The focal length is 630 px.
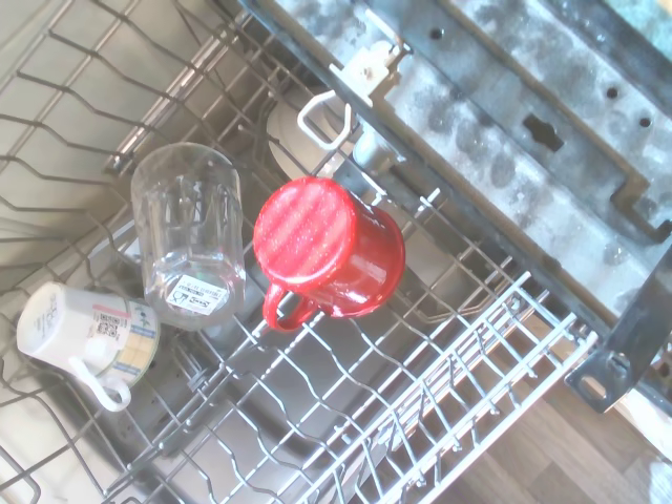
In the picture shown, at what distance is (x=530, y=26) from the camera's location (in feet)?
0.938

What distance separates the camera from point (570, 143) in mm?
287

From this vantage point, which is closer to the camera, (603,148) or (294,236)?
(603,148)

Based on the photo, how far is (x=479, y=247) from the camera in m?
0.499

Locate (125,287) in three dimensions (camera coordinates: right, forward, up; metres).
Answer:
(-0.204, 0.588, -0.029)

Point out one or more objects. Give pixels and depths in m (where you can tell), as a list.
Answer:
- glossy red mug (327, 258): 0.393 m
- white mug (84, 335): 0.475 m
- clear ribbed glass (190, 236)

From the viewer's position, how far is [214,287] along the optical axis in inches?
16.38

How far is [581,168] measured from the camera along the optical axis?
285 mm

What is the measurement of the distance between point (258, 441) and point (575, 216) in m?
0.364

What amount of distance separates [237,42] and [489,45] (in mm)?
303

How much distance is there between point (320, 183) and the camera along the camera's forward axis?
1.342ft

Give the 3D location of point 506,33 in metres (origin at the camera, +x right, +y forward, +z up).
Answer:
(0.073, 0.286, 0.100)

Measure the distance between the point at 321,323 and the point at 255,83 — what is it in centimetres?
21.6

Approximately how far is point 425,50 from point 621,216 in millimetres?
115

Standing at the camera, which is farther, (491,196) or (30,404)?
(30,404)

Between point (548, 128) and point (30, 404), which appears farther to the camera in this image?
point (30, 404)

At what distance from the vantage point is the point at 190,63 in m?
0.517

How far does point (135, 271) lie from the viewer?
23.12 inches
